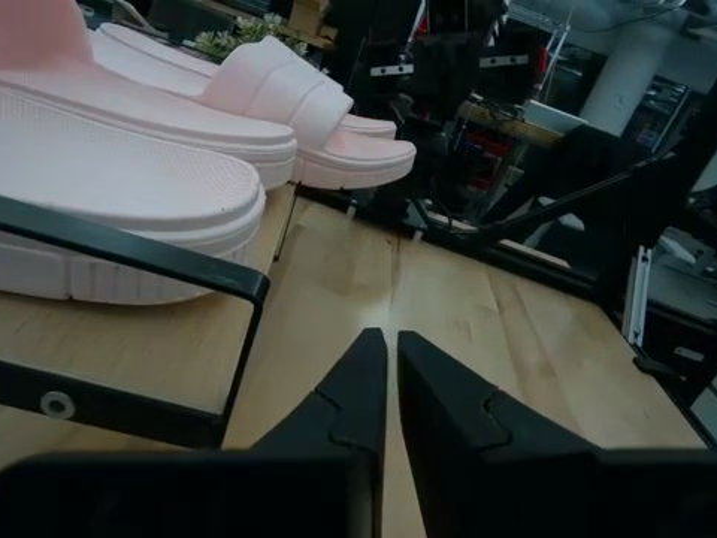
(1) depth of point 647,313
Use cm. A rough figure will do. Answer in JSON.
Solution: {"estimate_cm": 72}
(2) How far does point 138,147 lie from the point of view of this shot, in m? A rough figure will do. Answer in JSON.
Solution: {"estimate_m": 0.17}
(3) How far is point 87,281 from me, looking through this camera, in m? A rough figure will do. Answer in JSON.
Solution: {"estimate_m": 0.12}
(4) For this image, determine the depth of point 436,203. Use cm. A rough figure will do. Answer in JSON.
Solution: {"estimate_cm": 84}
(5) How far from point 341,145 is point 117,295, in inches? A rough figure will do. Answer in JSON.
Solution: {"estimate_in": 9}
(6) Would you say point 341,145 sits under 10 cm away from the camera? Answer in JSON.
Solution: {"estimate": false}
